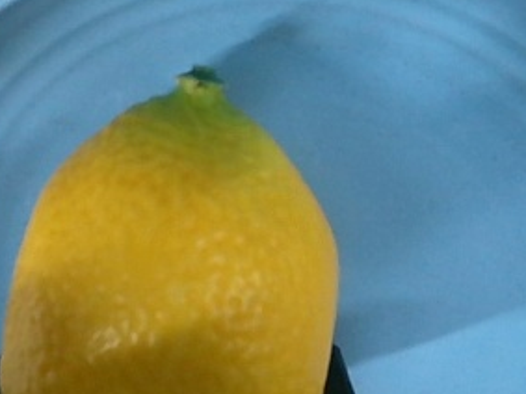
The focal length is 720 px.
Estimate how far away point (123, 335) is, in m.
0.11
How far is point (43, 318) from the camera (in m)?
0.12
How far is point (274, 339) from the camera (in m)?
0.11
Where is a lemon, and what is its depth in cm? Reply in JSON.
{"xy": [173, 300], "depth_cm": 11.0}
